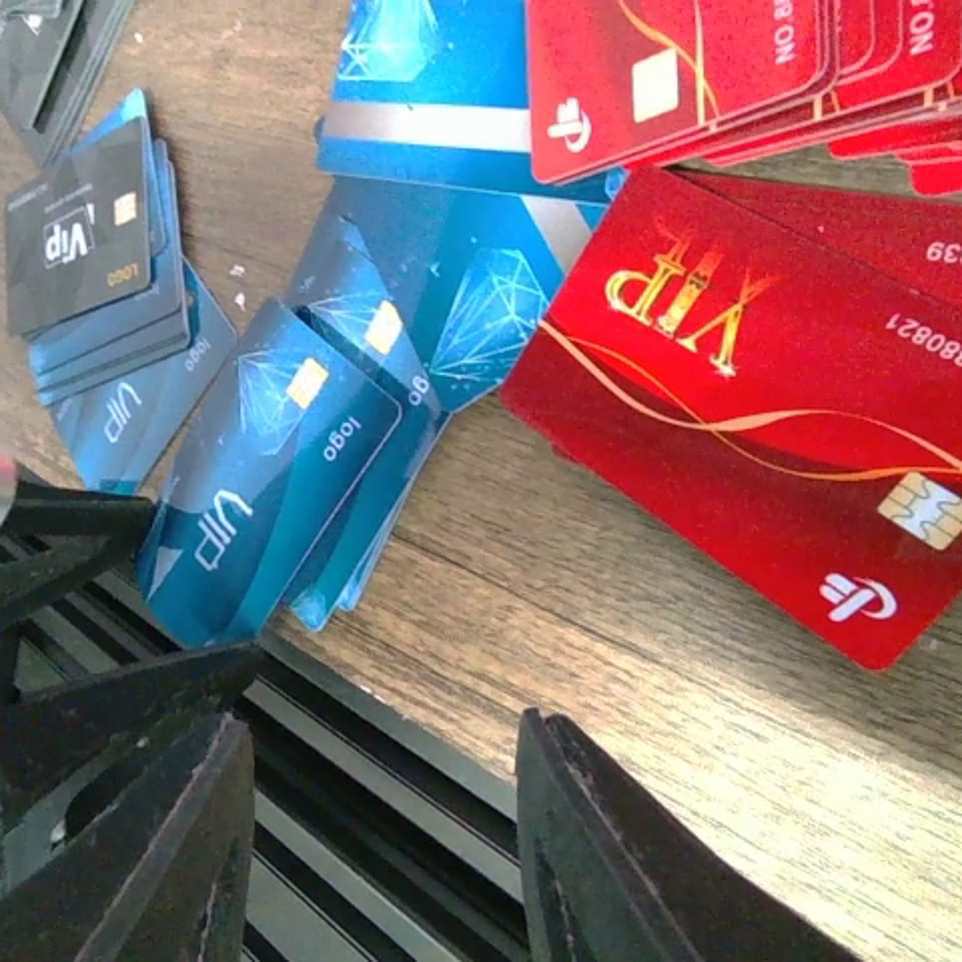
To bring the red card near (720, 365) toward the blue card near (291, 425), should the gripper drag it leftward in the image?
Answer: yes
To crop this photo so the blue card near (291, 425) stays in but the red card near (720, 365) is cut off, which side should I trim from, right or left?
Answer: right
